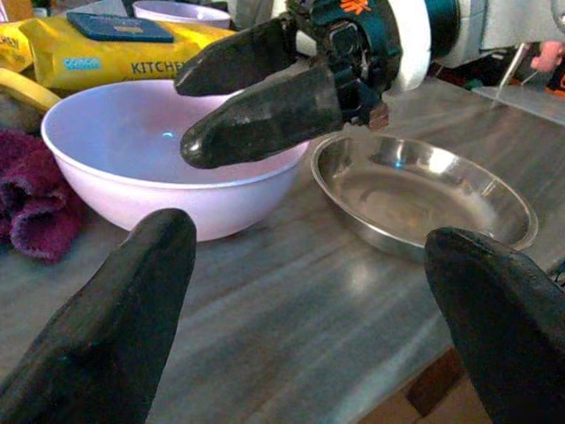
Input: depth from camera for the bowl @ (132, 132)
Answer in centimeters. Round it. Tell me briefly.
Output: The distance between the lens and the bowl @ (132, 132) is 24 centimeters.
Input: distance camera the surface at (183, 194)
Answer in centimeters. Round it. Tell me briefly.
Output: From the viewpoint of this photo, the surface at (183, 194) is 15 centimeters away.
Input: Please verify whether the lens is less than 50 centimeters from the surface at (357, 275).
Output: yes
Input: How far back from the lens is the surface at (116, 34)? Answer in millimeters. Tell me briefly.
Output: The surface at (116, 34) is at a depth of 349 millimeters.
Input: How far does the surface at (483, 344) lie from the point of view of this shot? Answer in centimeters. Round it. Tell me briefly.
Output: The depth of the surface at (483, 344) is 7 centimeters.
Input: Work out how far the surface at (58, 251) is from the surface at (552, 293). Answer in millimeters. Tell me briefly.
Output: Taking depth into account, the surface at (58, 251) and the surface at (552, 293) are 208 millimeters apart.
